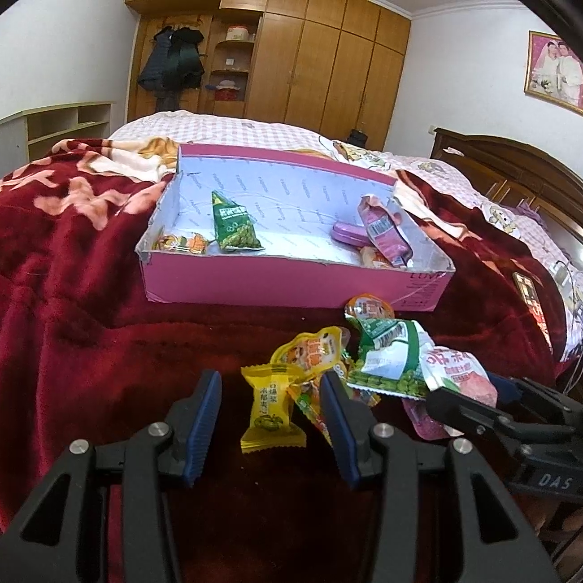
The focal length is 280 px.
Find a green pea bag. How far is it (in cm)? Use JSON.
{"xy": [233, 225], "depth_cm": 24.1}
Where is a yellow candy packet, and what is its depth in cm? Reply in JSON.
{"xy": [270, 426], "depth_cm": 12.4}
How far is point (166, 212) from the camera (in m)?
0.245
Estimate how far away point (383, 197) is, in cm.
31.9
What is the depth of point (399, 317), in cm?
23.0
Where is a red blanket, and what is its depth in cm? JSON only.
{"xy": [46, 347], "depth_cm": 13.1}
